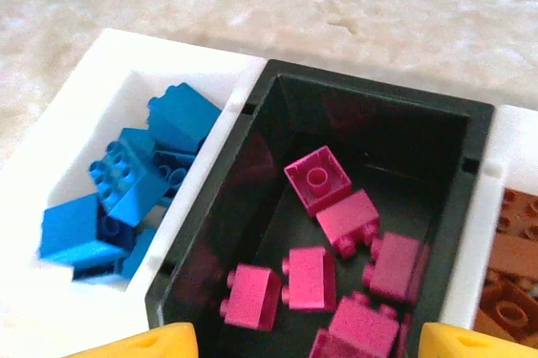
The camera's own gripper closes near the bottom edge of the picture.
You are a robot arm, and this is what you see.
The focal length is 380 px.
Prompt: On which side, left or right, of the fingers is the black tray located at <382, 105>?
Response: The answer is right.

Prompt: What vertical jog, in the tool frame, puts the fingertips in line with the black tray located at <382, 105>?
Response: Go 3.3 cm up.

